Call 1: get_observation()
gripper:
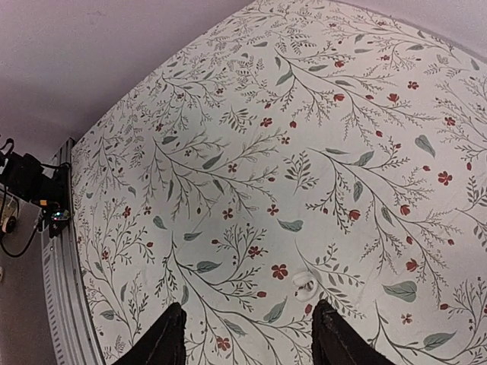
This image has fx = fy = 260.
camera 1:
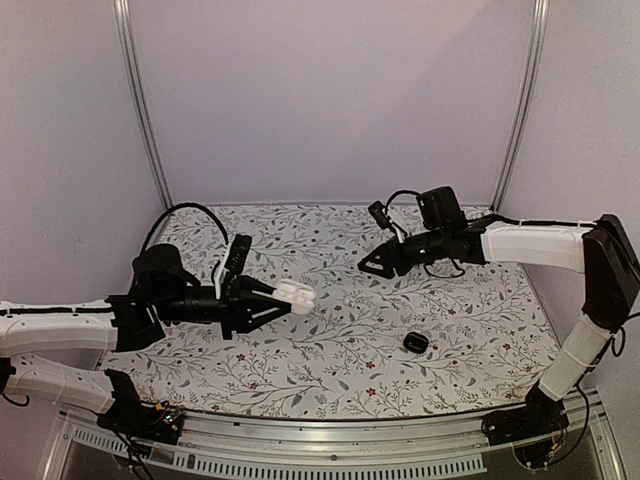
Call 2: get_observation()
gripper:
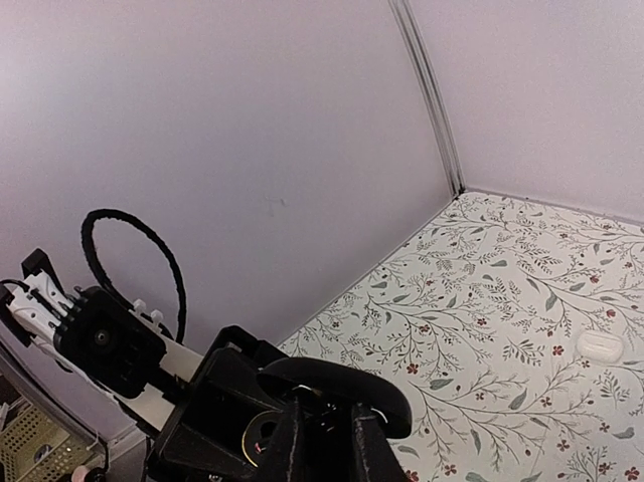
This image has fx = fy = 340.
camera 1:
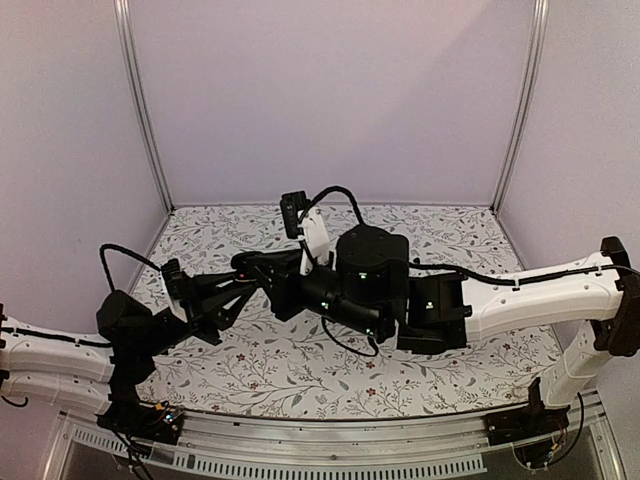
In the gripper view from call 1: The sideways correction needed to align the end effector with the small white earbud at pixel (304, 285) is 5.7 cm right.
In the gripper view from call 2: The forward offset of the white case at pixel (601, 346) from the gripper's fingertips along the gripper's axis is 17.5 cm.
